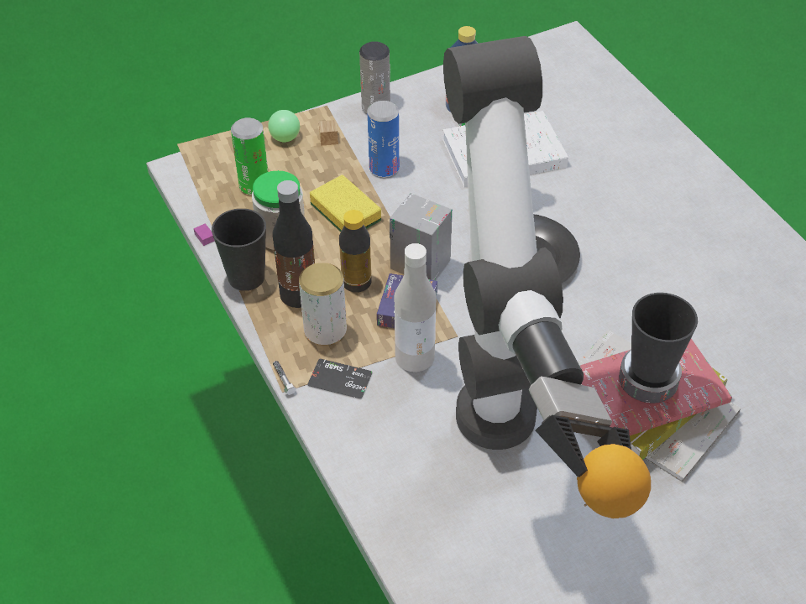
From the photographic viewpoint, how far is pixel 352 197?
6.578ft

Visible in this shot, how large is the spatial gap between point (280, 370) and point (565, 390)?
1.970 feet

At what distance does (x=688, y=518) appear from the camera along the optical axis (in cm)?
162.8

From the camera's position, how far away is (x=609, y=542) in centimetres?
160.4

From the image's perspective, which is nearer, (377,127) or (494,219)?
(494,219)

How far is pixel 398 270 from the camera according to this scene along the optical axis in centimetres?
192.7

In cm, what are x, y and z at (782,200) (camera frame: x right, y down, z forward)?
(97.9, -26.1, 308.3)

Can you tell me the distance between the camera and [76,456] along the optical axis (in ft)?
8.44

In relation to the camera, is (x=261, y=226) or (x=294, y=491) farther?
(x=294, y=491)

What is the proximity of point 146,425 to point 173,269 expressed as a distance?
1.535ft

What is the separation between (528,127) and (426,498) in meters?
0.78

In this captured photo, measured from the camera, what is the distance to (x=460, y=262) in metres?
1.95

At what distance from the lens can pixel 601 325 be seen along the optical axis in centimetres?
185.7

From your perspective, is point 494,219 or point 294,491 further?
point 294,491

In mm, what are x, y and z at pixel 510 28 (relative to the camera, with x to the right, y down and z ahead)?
(321, -819, 3577)

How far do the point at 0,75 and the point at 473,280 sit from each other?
248.4cm

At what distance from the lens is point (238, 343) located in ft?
9.11
